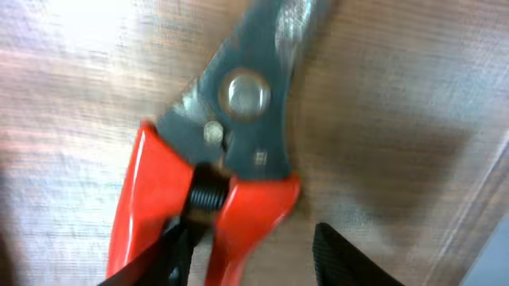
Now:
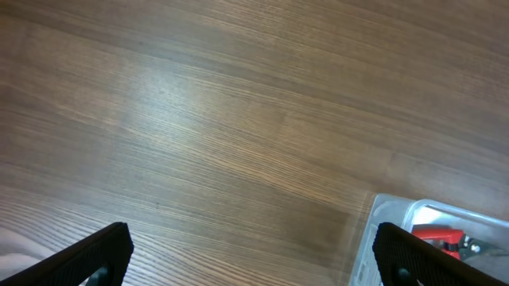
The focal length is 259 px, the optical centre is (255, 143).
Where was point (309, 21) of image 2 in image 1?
out of view
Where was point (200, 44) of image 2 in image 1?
out of view
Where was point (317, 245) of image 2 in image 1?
out of view
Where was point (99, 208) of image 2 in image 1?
out of view
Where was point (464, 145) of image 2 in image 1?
out of view
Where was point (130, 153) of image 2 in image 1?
out of view
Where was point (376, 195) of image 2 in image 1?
out of view
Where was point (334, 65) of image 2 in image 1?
out of view
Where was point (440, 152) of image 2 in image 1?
out of view
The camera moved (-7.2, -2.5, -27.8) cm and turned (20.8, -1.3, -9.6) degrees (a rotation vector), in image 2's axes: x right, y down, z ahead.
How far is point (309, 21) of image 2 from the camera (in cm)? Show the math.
Match in image 1: out of view, so can't triangulate
Estimated depth ~ 35.8 cm
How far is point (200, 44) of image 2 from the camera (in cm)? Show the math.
Match in image 1: out of view, so can't triangulate
Estimated depth ~ 35.3 cm
